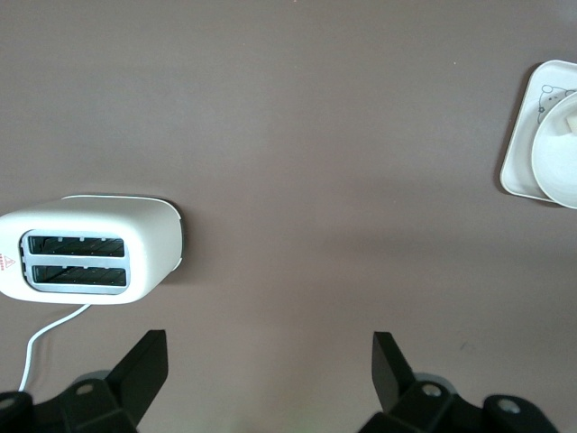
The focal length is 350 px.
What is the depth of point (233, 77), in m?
0.571
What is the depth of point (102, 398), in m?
0.100
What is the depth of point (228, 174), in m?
0.602
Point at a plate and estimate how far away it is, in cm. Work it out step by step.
Location: (554, 155)
Edge pixels: (554, 107), (554, 200)
Size in the image = 200 - 107 = 93 px
True size ≈ 15.5 cm
Distance from the camera = focal length * true size / size in the image = 350 * 15.5 / 93 = 58.3 cm
